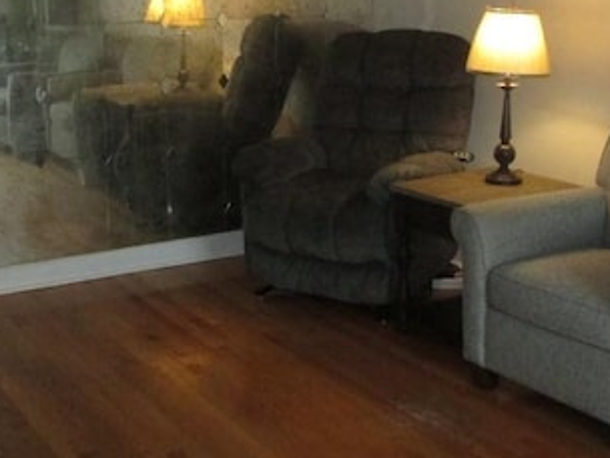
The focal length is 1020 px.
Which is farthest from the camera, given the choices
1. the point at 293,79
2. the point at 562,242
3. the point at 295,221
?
the point at 293,79

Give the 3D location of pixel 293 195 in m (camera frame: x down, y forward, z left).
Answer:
(-0.13, 4.13, 0.04)

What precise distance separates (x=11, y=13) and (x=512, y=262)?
7.33 ft

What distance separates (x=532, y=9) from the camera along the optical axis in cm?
412

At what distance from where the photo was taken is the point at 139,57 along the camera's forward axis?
175 inches

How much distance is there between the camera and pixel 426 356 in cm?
374

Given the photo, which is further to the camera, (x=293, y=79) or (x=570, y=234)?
(x=293, y=79)

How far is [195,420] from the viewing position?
10.6 ft

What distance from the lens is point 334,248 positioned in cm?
397

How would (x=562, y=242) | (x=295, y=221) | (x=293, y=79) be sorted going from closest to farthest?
(x=562, y=242) → (x=295, y=221) → (x=293, y=79)

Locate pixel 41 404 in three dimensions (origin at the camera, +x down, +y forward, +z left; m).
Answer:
(0.56, 3.35, 0.84)

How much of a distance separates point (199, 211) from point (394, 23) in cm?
130

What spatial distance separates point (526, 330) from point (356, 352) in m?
0.80

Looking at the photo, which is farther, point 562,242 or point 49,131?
point 49,131

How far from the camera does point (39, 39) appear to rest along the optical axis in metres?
4.17

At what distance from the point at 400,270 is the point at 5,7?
6.18 ft

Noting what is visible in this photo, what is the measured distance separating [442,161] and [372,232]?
418 mm

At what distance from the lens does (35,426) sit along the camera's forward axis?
10.5ft

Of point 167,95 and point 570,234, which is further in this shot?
point 167,95

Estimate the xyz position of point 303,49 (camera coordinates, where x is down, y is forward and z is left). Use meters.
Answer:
(-0.85, 4.80, 0.00)

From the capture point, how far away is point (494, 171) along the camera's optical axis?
12.5 feet

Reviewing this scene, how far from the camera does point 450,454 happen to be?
3.01 metres

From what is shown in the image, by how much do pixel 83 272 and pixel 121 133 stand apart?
638 millimetres
